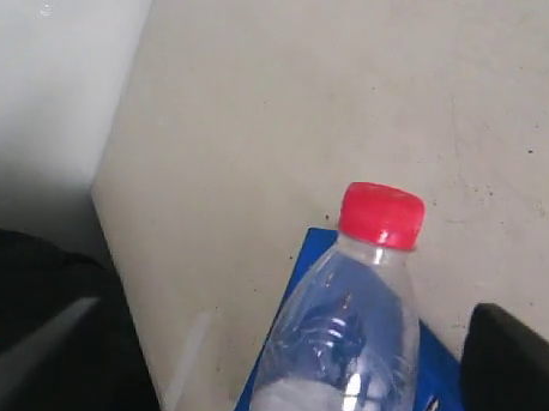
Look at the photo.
Does the red cap surpass 2 cm in width? Reply YES or NO.
=> YES.
What's the distance between the red cap at (381, 216) and the bottle at (333, 393) in centimetres? Reply in plain English.
=> Around 6.7 cm.
From this vantage point, how far off is the bottle in centimetres? Reply in plain English.
=> Maybe 21.3 cm.
